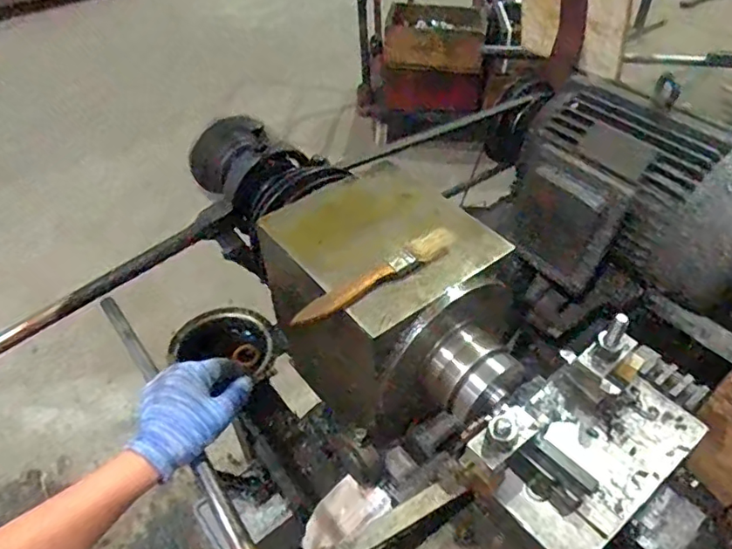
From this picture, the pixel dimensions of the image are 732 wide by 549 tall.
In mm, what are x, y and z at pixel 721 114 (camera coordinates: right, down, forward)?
(817, -366, 1276)

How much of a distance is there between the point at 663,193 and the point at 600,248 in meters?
0.090

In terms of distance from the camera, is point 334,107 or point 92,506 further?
point 334,107

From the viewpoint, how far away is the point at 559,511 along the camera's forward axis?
1.351 feet

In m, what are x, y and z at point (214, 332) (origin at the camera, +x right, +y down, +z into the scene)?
(-0.199, 0.075, 0.731)

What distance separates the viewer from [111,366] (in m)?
1.555

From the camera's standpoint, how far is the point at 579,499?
40.6cm

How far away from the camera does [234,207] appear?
24.79 inches

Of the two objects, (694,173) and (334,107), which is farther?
(334,107)

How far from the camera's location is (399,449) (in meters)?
0.531

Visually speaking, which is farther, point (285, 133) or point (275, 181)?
point (285, 133)

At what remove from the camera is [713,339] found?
2.577ft

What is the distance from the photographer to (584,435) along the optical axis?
0.453 meters

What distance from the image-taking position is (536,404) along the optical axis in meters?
0.474

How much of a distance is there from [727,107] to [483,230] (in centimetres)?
110.3

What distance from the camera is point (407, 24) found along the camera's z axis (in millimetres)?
2270

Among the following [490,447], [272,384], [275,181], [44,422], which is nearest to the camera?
[490,447]

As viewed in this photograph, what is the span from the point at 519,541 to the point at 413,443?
0.436ft

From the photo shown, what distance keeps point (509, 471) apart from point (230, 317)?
43.4 cm

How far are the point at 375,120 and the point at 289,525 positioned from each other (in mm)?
2042

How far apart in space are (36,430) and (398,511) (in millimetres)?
1381

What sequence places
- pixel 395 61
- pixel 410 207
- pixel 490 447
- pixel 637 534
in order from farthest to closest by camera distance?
pixel 395 61 > pixel 410 207 > pixel 637 534 > pixel 490 447

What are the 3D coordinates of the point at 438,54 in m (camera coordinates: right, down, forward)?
(0.304, -0.926, 2.356)
